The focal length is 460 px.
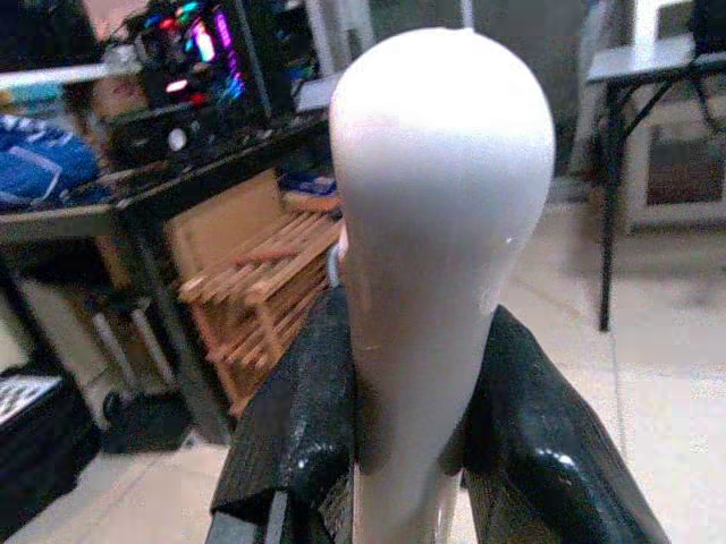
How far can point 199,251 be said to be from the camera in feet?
3.637

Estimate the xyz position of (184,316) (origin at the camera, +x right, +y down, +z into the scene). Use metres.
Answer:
(-0.406, 0.107, 1.041)

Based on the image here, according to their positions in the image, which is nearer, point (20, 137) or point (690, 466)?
point (690, 466)

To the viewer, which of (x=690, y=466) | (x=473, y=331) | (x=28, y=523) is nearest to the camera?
(x=473, y=331)

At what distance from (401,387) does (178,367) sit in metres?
1.201

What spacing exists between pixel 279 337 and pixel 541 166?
42.71 inches

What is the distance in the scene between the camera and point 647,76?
95.2cm

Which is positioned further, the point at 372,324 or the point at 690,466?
the point at 690,466

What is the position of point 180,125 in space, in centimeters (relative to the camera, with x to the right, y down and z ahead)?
(-47.6, -37.3, 119.8)

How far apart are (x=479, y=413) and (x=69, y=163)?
1.361 meters

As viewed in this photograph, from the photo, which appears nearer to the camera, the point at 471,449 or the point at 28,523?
the point at 471,449

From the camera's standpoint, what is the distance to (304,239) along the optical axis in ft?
3.702

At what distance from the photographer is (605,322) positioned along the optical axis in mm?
1223

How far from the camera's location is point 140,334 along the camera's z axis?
3.849ft

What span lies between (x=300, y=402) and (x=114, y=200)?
104.0 cm

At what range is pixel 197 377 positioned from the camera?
3.560ft

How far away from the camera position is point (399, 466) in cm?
7.3

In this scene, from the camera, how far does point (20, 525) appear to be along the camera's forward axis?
106.2cm

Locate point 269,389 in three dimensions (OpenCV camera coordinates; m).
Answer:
(-0.014, 0.017, 0.066)

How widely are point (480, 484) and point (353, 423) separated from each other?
2.3 centimetres

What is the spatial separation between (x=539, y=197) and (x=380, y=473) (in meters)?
0.050

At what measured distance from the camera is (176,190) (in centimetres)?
103.9

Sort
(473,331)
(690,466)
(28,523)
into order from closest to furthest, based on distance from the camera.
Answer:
(473,331) → (690,466) → (28,523)
